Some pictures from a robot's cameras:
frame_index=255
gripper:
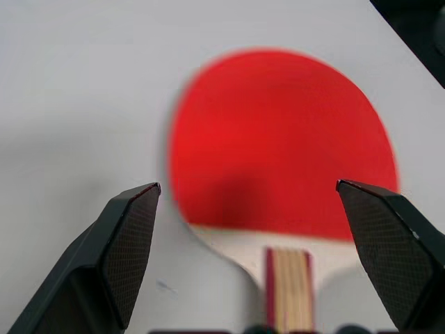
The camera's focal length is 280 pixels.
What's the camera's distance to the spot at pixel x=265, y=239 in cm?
18cm
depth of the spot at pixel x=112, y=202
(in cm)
8cm
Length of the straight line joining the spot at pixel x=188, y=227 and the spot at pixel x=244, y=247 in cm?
4cm
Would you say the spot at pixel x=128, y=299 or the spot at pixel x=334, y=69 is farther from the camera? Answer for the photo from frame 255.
the spot at pixel x=334, y=69
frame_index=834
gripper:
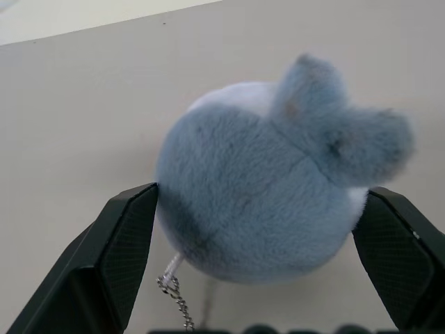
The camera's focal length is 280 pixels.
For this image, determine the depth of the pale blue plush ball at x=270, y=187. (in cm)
8cm
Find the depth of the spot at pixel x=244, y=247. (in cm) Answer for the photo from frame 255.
17cm
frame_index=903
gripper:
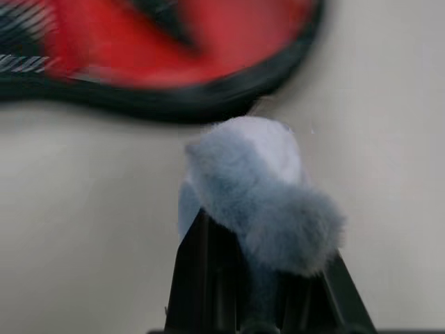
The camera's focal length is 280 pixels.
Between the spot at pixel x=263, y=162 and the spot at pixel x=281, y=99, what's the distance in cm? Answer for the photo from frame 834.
2cm
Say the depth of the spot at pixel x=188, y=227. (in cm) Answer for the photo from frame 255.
17cm
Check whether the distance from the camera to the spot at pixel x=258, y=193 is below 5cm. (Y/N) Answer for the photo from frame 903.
N
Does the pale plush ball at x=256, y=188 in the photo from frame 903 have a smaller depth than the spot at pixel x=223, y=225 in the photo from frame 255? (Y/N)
Y
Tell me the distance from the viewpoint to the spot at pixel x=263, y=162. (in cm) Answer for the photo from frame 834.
8cm
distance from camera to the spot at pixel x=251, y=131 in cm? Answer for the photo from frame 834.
8cm
